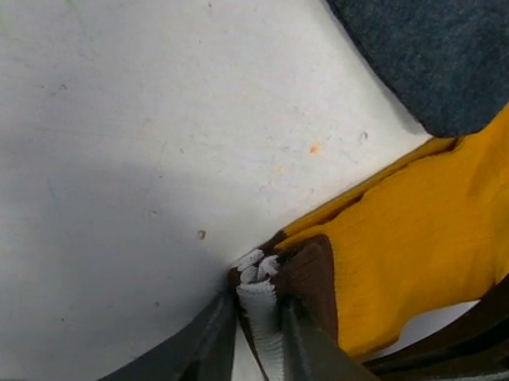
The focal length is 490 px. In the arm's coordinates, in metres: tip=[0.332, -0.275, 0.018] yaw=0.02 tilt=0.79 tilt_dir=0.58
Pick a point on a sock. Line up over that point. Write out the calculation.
Sock: pixel (452, 20)
Where the gripper would land: (257, 303)
Error right in the image ≈ 0.076 m
Error up in the image ≈ 0.077 m
Image right, in the arm's axes = (cos(yaw), sin(yaw)) = (cos(0.02), sin(0.02)) = (1.000, 0.020)
Image up, in the arm's axes = (-sin(yaw), cos(yaw)) = (-0.020, 1.000)
Move = error right · image right + error up · image up = 0.076 · (1.000, 0.020) + 0.077 · (-0.020, 1.000) = (0.074, 0.079) m
Goal = tip + move = (0.332, -0.275) + (0.074, 0.079) = (0.406, -0.196) m
Length of the move = √(0.074² + 0.079²) = 0.108 m
Lined up before moving (within 0.02 m)? 0.108 ≥ 0.02, so no
